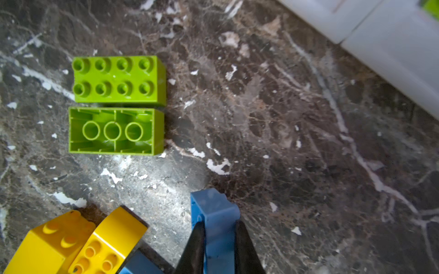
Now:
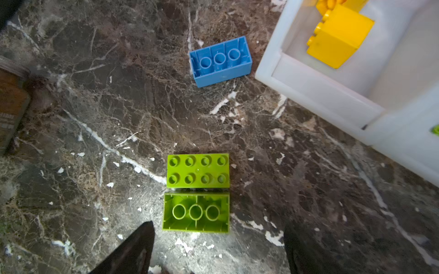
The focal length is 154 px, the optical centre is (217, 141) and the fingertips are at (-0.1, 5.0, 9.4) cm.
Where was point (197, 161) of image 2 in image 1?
[112, 65]
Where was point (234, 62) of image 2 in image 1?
out of view
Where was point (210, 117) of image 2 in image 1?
[142, 14]
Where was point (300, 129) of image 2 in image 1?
[259, 33]
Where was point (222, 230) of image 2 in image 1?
[145, 151]
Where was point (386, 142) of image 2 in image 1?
[361, 28]
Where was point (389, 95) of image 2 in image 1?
out of view
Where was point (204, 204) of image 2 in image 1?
[123, 122]
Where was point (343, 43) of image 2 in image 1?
out of view
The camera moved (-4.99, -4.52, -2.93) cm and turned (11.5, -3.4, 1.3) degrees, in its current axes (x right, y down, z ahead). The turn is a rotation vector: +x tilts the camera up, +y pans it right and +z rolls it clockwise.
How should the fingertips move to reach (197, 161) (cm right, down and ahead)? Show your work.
Match in image 1: (112, 65)
Lens distortion: small
Corrected for the turn = (112, 65) rotated by (-11.5, 3.4, -1.3) degrees = (130, 104)
Shift in x = 130 - 197 = -67 px
Pixels from centre = 130 - 217 = -87 px
Depth = (focal length * move right - pixels from centre * move ahead) / shift = (154 * (-4.99) - (-87) * (-2.93)) / (-67) = (-768.46 - 254.91) / (-67) = -1023.37 / (-67) = 15.3 cm
Right of the camera ~ -2.0 cm
Down from the camera ~ 1.8 cm
From the fingertips = (right, down, depth) - fingertips = (-2.0, 1.8, 15.3) - (-0.1, 5.0, 9.4) = (-1.9, -3.2, 5.9) cm
Between the fingers? no
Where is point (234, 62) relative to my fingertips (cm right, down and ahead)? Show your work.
Match in image 1: out of view, so can't triangulate
Depth by eye ~ 17.0 cm
Right of the camera ~ 1.8 cm
Down from the camera ~ -8.2 cm
From the fingertips = (right, down, depth) - fingertips = (1.8, -8.2, 17.0) - (-0.1, 5.0, 9.4) = (1.9, -13.2, 7.6) cm
Between the fingers? no
